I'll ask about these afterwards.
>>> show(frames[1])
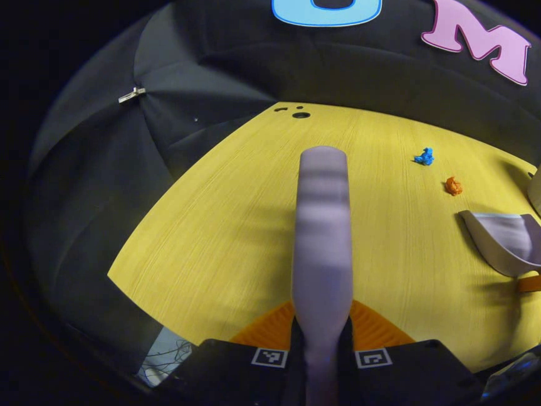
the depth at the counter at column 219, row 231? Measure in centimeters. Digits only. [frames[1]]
31.5
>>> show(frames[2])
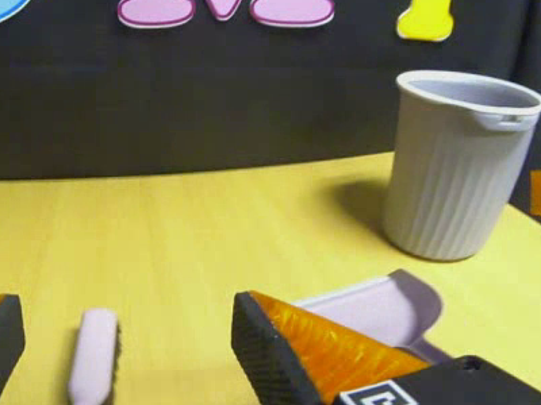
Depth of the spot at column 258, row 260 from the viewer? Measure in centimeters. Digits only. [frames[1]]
26.4
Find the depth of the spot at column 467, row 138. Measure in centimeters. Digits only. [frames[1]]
41.1
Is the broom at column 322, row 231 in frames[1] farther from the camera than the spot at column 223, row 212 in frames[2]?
No
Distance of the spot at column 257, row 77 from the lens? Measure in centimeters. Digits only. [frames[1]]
66.3
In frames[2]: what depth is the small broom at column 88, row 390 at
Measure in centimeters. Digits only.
36.4
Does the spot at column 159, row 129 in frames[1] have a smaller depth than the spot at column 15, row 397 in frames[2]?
No
